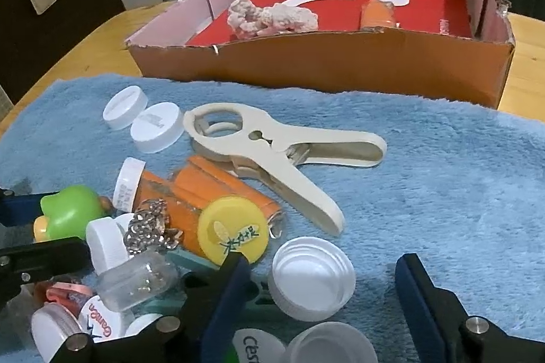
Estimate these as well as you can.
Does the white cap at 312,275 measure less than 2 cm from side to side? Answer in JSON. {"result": false}
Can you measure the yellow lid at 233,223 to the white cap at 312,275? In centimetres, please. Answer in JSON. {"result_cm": 3.7}
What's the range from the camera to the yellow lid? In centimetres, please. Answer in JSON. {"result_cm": 12.4}
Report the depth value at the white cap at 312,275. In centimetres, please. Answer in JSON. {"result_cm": 11.6}
